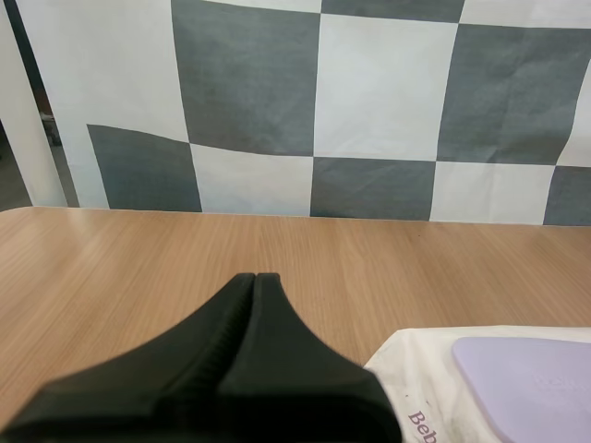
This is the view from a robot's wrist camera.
Between the spot at pixel (455, 106) and the spot at pixel (355, 327), the object deeper in the scene is the spot at pixel (455, 106).
The range from the camera to the spot at pixel (447, 192) is 46 centimeters.
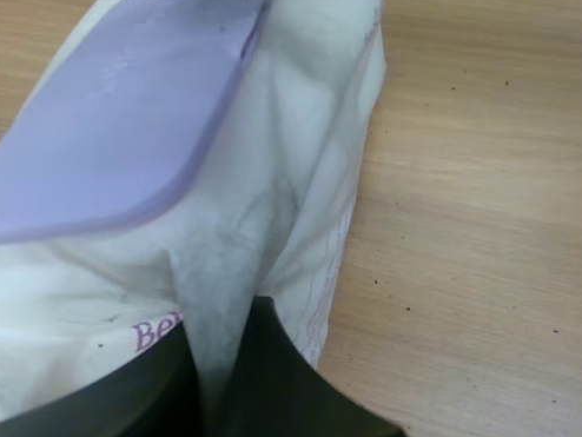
The range from the camera to the spot at pixel (200, 364) is 9 centimeters.
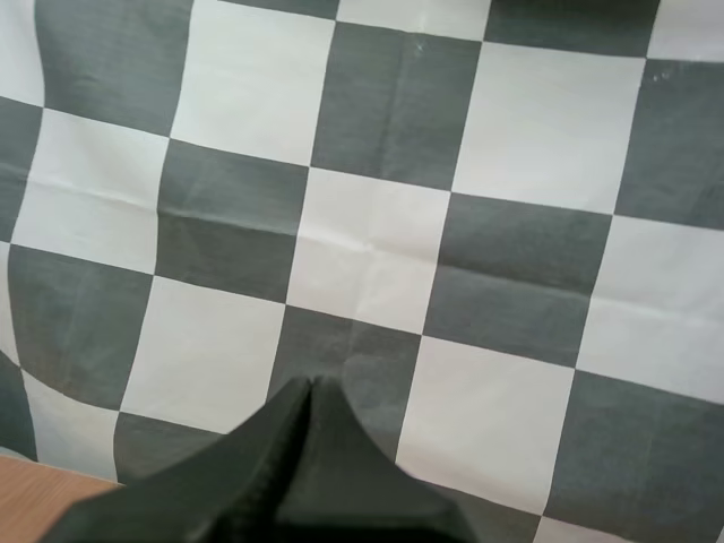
The range from the camera to the spot at pixel (43, 196) is 48 centimeters.
